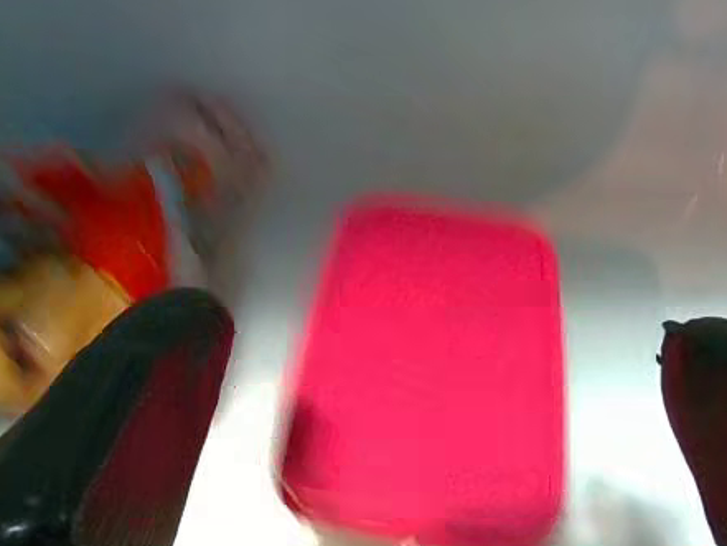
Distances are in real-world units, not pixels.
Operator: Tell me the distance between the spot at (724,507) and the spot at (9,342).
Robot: 17.3 cm
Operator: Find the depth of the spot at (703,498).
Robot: 8.9 cm
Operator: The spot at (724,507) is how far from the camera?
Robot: 8.2 cm
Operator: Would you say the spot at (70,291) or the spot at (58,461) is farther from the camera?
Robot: The spot at (70,291)
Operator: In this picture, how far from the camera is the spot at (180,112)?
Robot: 22.9 cm
